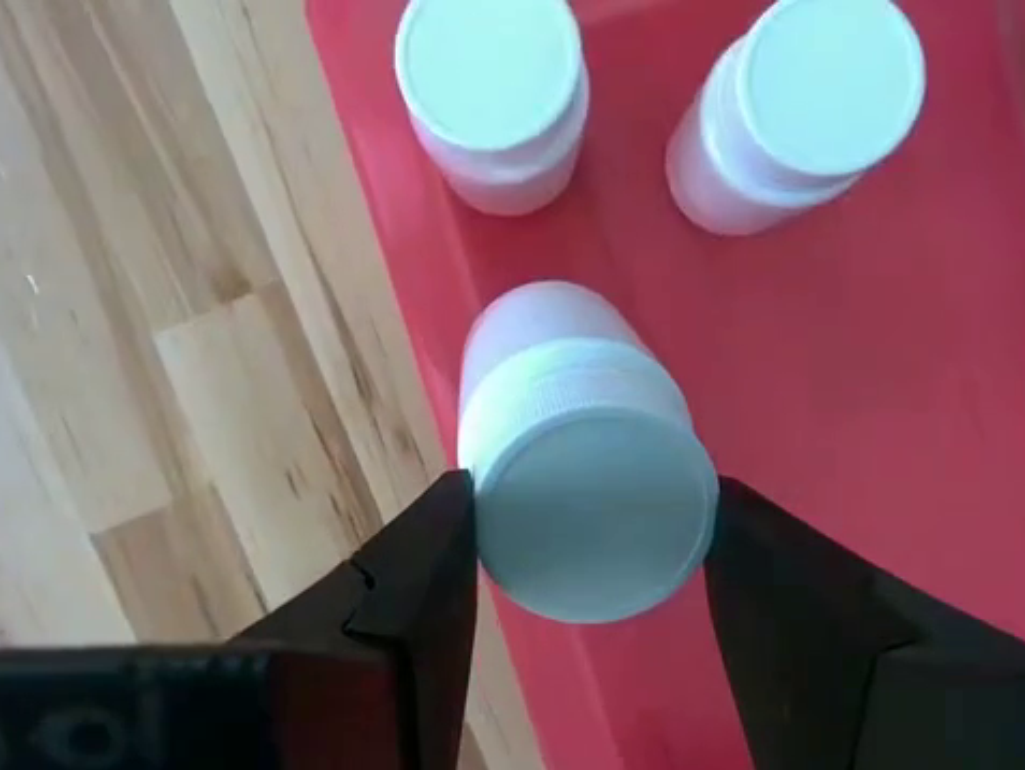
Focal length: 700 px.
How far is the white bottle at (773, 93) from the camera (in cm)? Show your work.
Actual size ≈ 3.6 cm
Endpoints: (728, 48), (858, 178)
Apparent size = √((858 - 728)² + (178 - 48)²) = 184 px
Depth = focal length × actual size / apparent size = 700 × 3.6 / 184 = 13.7 cm
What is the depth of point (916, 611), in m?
0.066
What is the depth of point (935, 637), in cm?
6.1
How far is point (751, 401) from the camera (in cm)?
20.8
